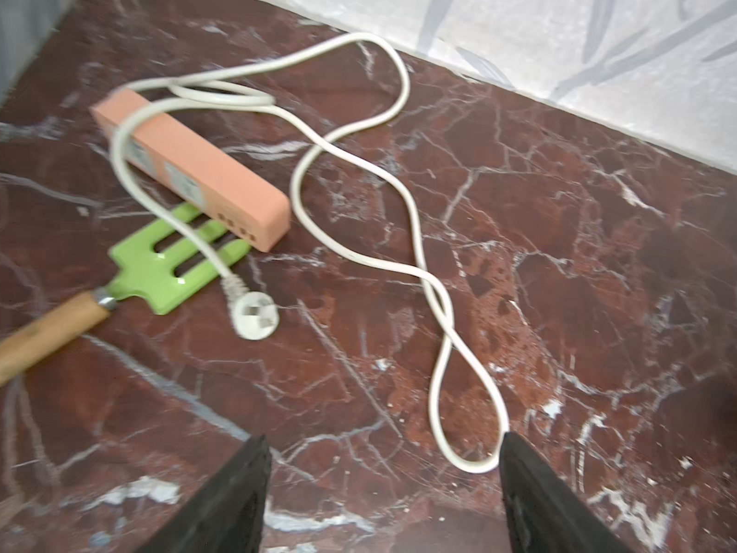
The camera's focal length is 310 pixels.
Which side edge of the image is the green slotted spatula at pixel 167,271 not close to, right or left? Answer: Right
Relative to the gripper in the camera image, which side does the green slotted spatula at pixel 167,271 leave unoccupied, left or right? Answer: Right
